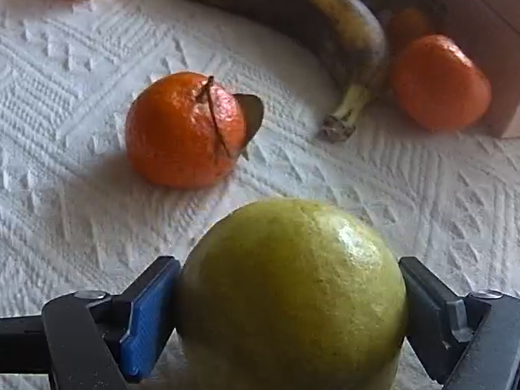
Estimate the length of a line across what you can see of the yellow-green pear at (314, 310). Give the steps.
Actual span ≈ 5.0 cm
Edge pixels: (176, 310), (407, 310)
Span in the image = 407 − 176 = 231 px
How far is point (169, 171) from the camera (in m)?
0.198
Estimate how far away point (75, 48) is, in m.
0.268
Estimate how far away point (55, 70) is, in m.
0.251
